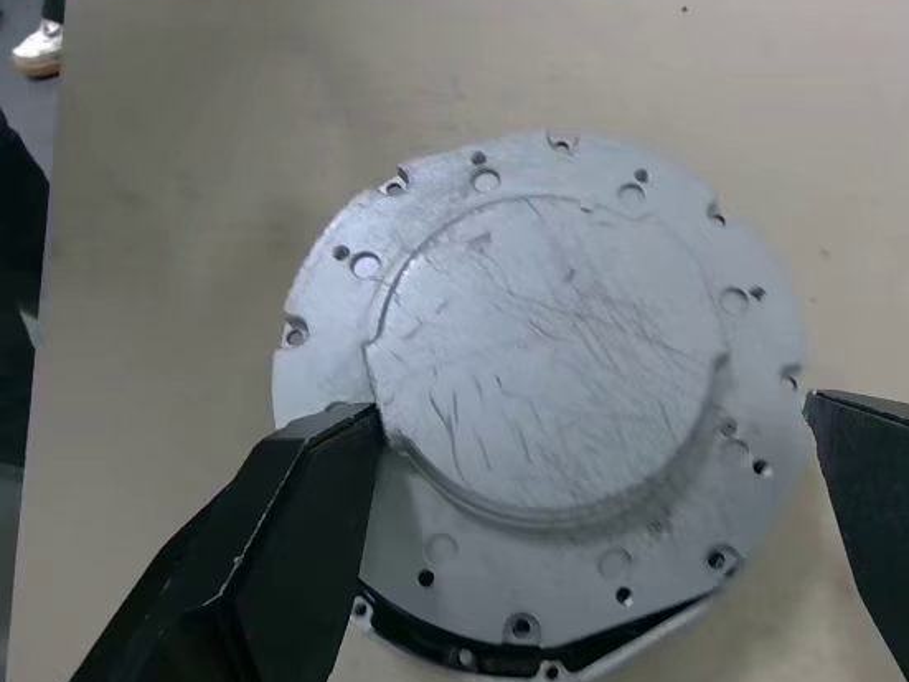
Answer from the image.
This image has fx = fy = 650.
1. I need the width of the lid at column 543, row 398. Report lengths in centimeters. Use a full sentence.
A gripper closing on the lid at column 543, row 398 needs an opening of about 7.1 centimetres.
